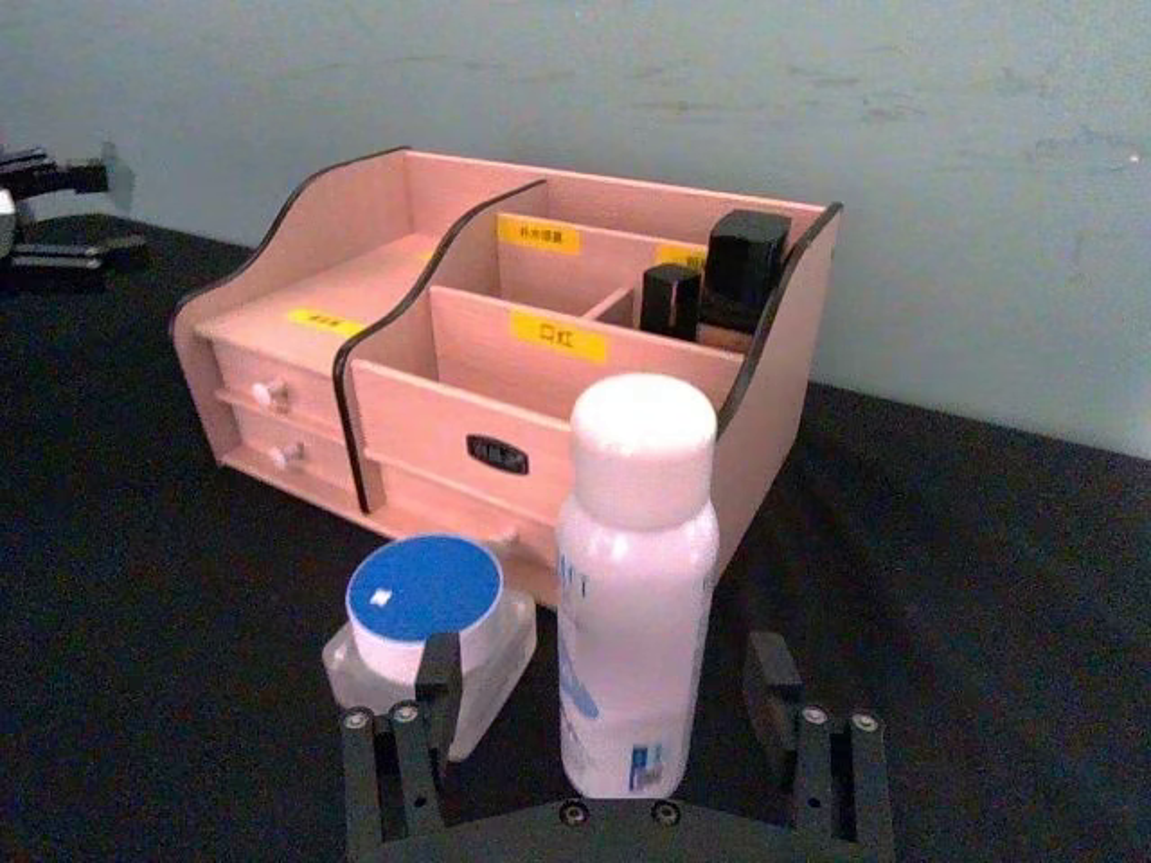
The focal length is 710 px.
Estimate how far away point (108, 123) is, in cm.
73.3
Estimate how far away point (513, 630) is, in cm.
25.2
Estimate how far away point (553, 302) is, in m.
0.385
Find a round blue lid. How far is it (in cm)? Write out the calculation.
Position in the image: (418, 588)
Edges: (350, 607), (497, 567)
Apparent size = sqrt((497 - 350)^2 + (607 - 567)^2) = 152 px
True size ≈ 5.1 cm
Depth = focal length * true size / apparent size = 710 * 5.1 / 152 = 23.8 cm
